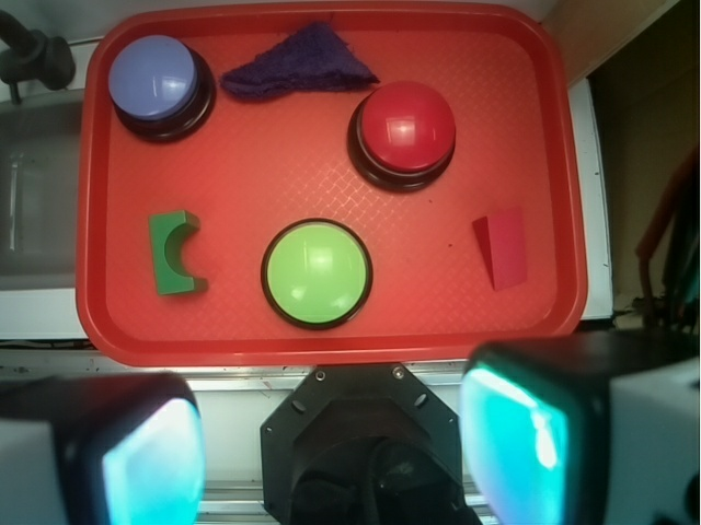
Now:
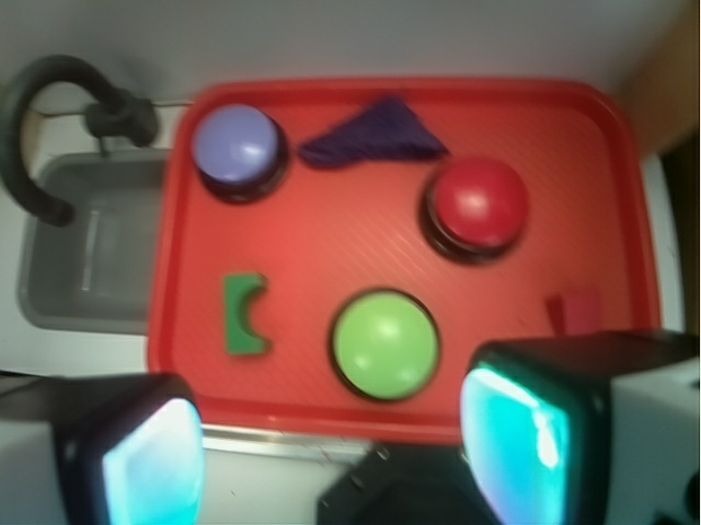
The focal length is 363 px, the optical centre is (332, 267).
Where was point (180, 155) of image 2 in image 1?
[94, 94]
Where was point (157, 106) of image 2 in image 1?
[72, 45]
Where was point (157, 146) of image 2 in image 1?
[73, 87]
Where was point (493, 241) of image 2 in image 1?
[422, 168]
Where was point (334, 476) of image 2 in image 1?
[276, 403]
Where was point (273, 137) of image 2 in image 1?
[194, 69]
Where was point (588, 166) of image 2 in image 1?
[515, 91]
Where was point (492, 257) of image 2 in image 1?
[421, 184]
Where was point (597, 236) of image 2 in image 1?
[523, 160]
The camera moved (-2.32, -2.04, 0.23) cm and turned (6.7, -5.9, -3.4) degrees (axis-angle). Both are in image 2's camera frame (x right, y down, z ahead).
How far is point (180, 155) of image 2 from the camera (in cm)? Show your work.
Match in image 1: (94, 94)
Lens distortion: too large to triangulate
Depth by eye: about 31.2 cm
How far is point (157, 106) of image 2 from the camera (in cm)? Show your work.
Match in image 1: (72, 45)
Lens distortion: too large to triangulate
Depth by eye: about 34.8 cm
